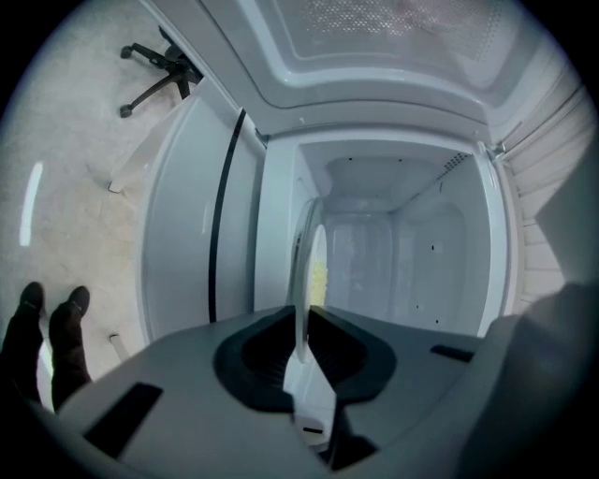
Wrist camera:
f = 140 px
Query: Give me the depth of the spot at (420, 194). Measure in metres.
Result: About 0.178m.
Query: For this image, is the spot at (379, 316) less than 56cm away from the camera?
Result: Yes.
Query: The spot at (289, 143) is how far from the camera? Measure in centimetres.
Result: About 10.9cm.
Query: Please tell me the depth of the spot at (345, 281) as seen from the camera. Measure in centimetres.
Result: About 32.2cm.
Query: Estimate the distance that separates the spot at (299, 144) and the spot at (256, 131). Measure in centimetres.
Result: About 4.1cm.
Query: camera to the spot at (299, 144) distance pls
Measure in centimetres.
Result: About 10.9cm.
